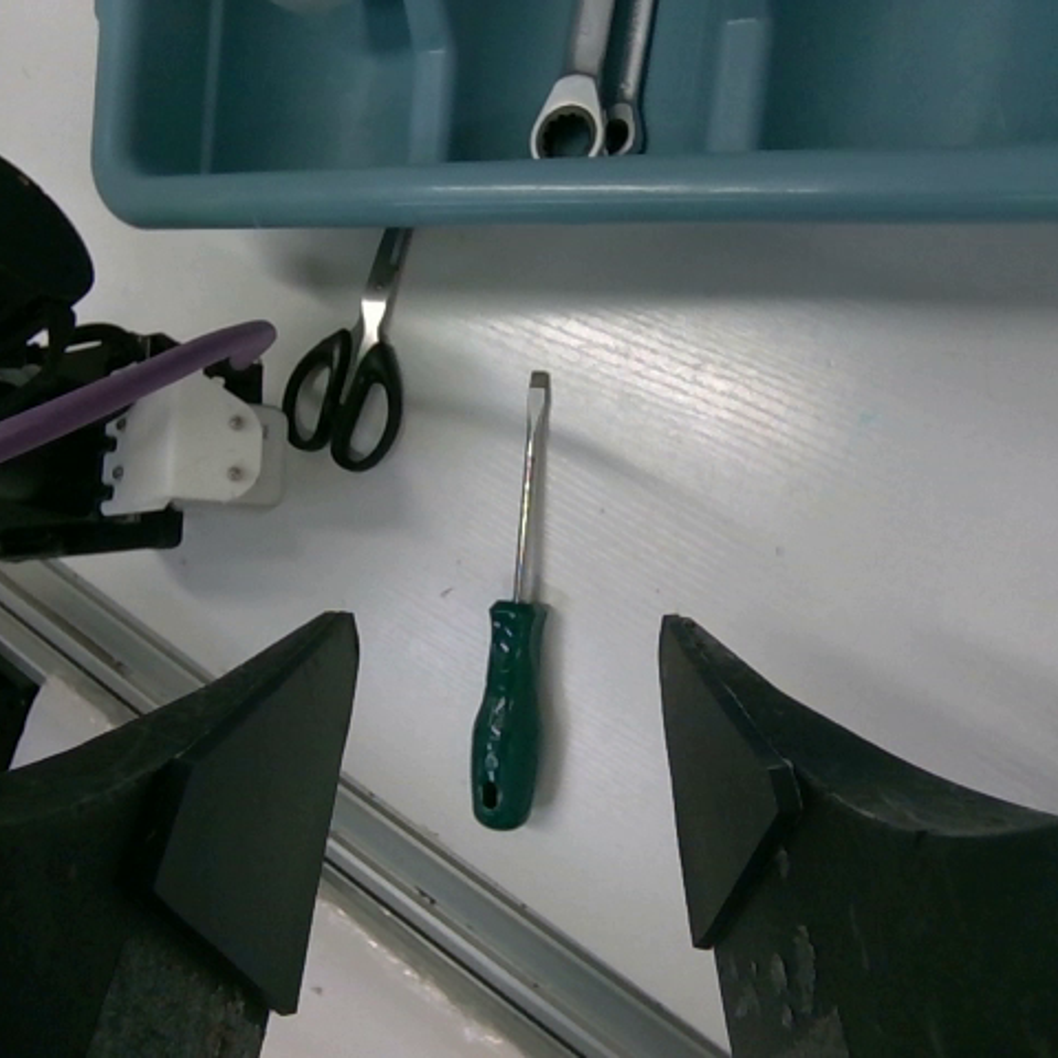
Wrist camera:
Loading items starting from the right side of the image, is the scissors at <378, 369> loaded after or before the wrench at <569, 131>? After.
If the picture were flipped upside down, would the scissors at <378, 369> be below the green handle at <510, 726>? Yes.
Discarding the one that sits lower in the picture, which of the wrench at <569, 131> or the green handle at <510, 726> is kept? The wrench.
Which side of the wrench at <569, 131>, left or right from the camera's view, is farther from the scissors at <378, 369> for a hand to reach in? Right.
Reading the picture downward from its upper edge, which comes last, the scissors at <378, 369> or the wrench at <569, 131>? The scissors.
